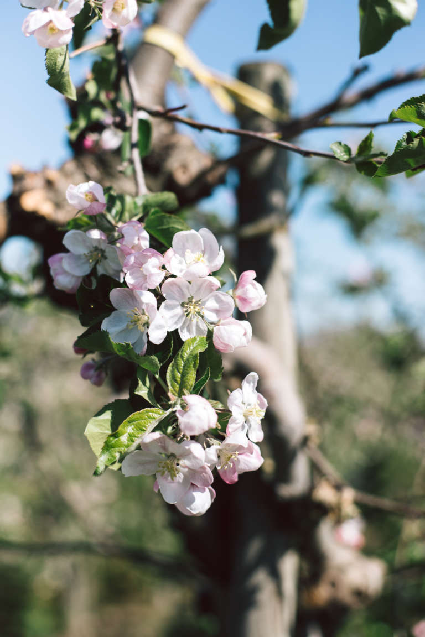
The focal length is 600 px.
Question: Measure the width of the flower cluster @ column 150, row 318 from the image.
A) 2.1 inches B) 1.1 inches C) 3.9 inches
Answer: C

Question: What is the length of the apple blossom @ column 169, row 465 at its widest or tallest, whichever is longer?
A) 0.9 inches B) 1.6 inches
Answer: B

Question: what length is the flower cluster @ column 150, row 318
A) 9.9 inches B) 6.6 inches C) 4.4 inches D) 2.9 inches
Answer: B

Question: How wide does the hand have to open to take the pink flower bud @ column 196, row 416?
A) 0.7 inches B) 0.1 inches C) 0.3 inches D) 0.2 inches
Answer: A

Question: Report the point-to-point distance between the green leaf @ column 127, row 436 and the apple blossom @ column 169, row 465.
A) 0.7 inches B) 2.6 inches C) 1.7 inches D) 1.1 inches
Answer: D

Question: Measure the straight-line distance from the flower cluster @ column 150, row 318 to the pink flower bud @ column 196, row 416.
A) 1.3 inches B) 2.1 inches C) 0.5 inches D) 0.8 inches
Answer: B

